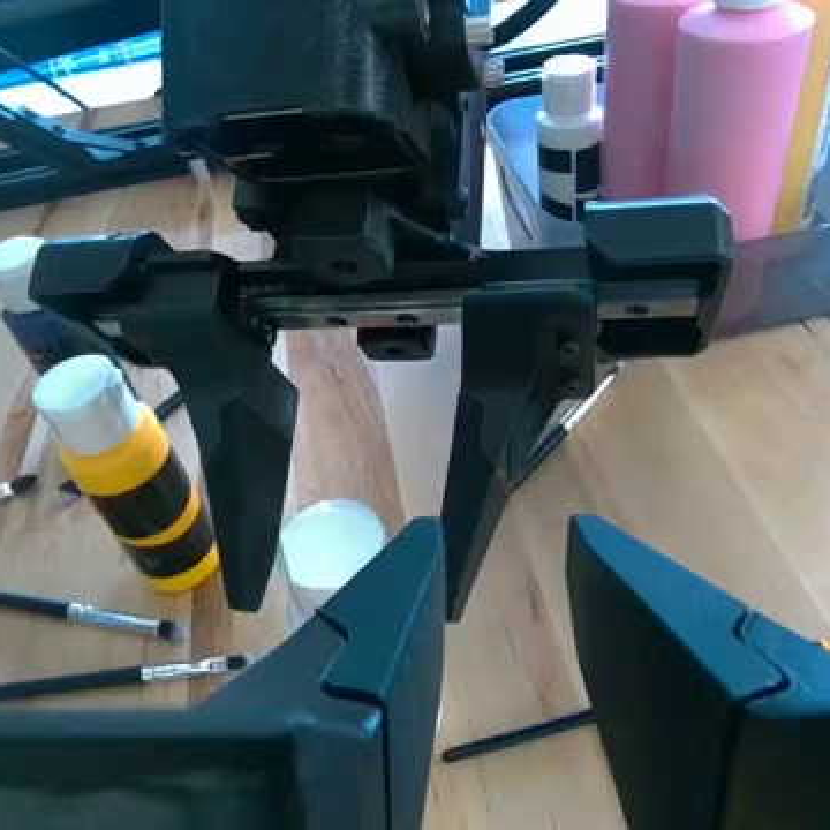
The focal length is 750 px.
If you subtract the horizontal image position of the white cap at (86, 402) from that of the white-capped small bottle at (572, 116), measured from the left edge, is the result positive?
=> yes
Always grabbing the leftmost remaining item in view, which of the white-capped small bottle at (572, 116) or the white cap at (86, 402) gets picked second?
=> the white-capped small bottle
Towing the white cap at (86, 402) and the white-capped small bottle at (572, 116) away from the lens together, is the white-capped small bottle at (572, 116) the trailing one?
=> no
